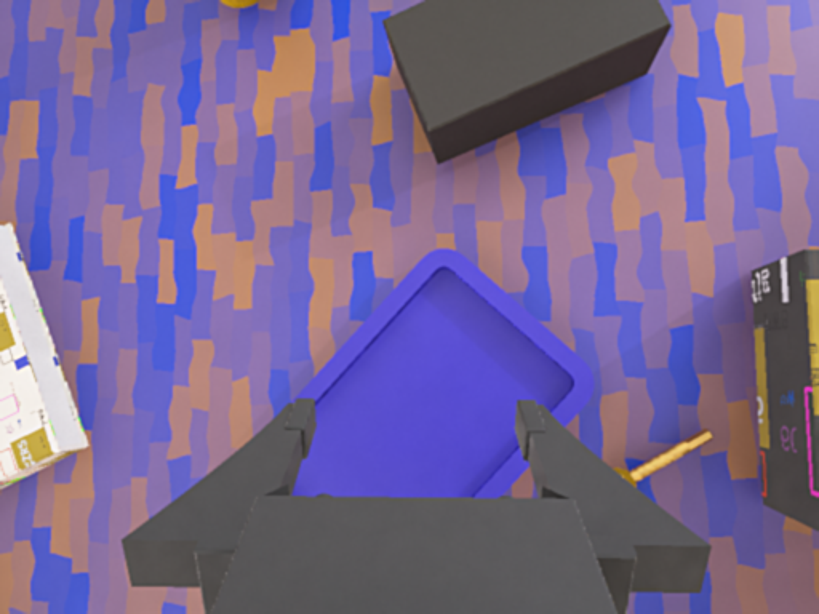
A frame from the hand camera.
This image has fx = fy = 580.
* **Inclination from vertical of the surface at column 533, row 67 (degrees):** 90
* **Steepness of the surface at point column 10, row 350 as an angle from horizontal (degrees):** 0
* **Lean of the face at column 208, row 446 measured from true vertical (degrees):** 90
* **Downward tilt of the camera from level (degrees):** 79
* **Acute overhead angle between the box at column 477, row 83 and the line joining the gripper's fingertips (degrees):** 22
